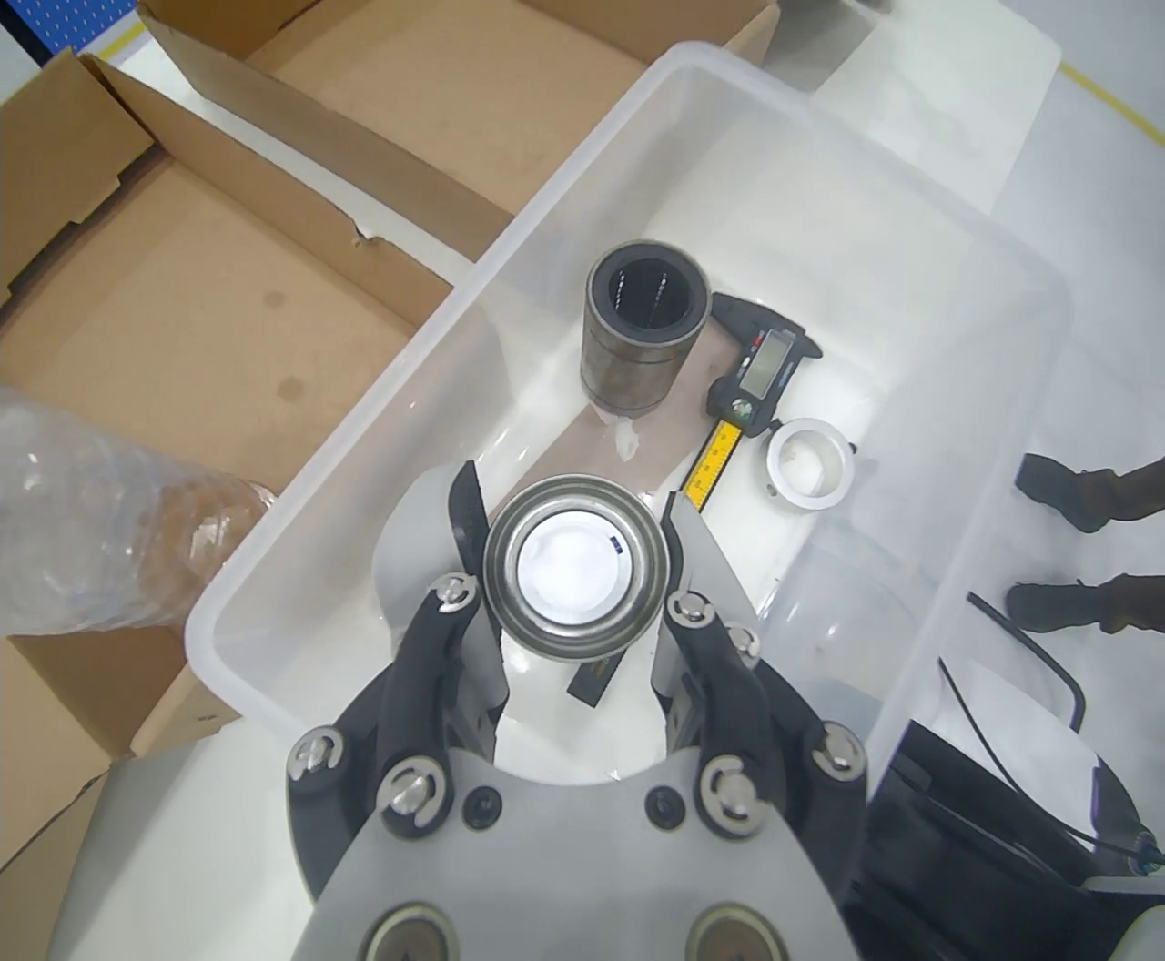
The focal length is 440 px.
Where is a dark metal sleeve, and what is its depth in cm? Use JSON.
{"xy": [645, 333], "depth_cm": 17.1}
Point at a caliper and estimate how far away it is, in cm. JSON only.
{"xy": [760, 374], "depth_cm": 23.1}
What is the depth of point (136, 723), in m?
0.153
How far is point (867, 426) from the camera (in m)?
0.245
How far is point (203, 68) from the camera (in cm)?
22.9
